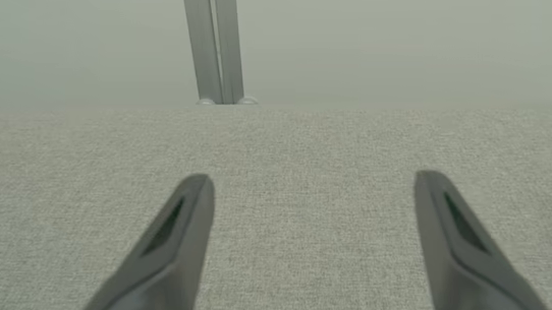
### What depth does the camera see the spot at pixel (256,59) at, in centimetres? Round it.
78 centimetres

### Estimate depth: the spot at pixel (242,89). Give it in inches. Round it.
32 inches

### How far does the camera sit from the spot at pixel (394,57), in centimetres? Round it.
76 centimetres

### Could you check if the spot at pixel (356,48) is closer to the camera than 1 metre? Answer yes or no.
Yes

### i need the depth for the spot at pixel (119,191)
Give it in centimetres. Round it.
36 centimetres

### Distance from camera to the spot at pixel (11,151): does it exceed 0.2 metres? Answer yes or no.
Yes

